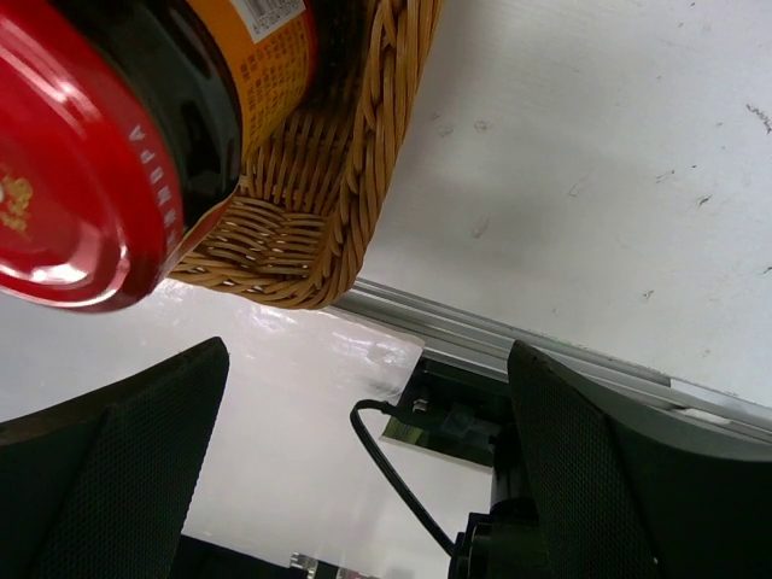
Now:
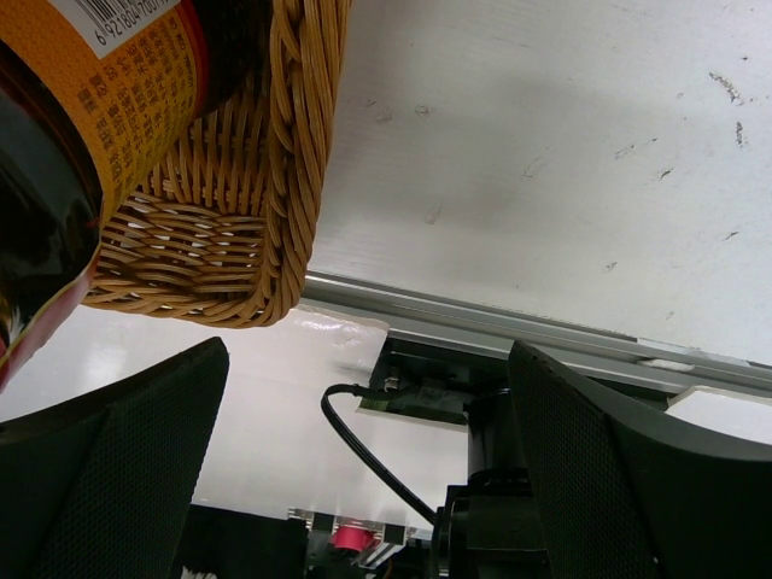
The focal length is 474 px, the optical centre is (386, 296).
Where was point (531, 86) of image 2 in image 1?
[581, 109]
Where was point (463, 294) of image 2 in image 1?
[501, 315]
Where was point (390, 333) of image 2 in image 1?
[424, 352]
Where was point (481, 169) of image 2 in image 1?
[530, 186]
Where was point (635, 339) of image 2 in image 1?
[669, 380]
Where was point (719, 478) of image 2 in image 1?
on the gripper
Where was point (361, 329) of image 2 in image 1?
[396, 346]
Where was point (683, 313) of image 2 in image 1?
[719, 352]
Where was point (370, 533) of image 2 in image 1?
out of view
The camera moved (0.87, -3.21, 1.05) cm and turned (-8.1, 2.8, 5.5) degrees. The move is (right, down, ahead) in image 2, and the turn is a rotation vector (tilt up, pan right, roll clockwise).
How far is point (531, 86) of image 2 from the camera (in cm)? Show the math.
Match in image 1: (581, 109)
Lens distortion: small
Without the rotation = (581, 109) rotated by (8.1, -2.8, -5.5) degrees = (544, 13)
Disparity in y = 13 - 86 = -73 px
Pixels from centre = 13 - 296 = -283 px
Depth = (focal length × move down - pixels from centre × move ahead) / disparity = (474 × (-3.21) - (-283) × 1.05) / (-73) = (-1521.54 - (-297.15)) / (-73) = -1224.39 / (-73) = 16.8 cm
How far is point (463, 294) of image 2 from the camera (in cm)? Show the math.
Match in image 1: (501, 315)
Lens distortion: small
Without the rotation = (501, 315) rotated by (8.1, -2.8, -5.5) degrees = (475, 238)
Disparity in y = 238 - 294 = -56 px
Pixels from centre = 238 - 296 = -58 px
Depth = (focal length × move down - pixels from centre × move ahead) / disparity = (474 × (-3.21) - (-58) × 1.05) / (-56) = (-1521.54 - (-60.9)) / (-56) = -1460.64 / (-56) = 26.1 cm
